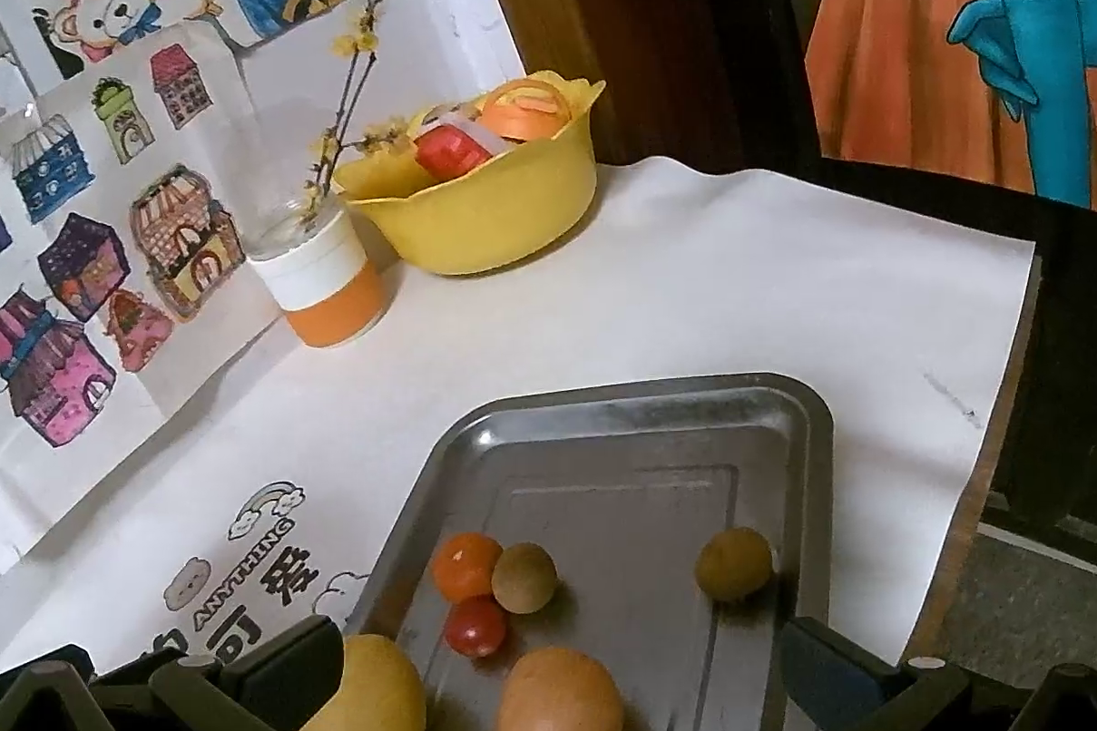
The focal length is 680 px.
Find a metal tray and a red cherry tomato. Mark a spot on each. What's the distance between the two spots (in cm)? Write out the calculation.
Metal tray: at (626, 476), depth ≈ 31.8 cm
Red cherry tomato: at (475, 628), depth ≈ 27.0 cm
Gap in the image plane ≈ 9.0 cm
Depth gap = 31.8 − 27.0 = 4.8 cm
Straight-line distance = √(gap in the image plane² + depth gap²) = √(9.0² + 4.8²) = 10.2 cm
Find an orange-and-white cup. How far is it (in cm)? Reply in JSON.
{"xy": [314, 268], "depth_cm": 45.3}
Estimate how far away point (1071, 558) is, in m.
0.797
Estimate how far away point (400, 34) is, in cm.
50.8
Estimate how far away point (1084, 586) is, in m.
0.763
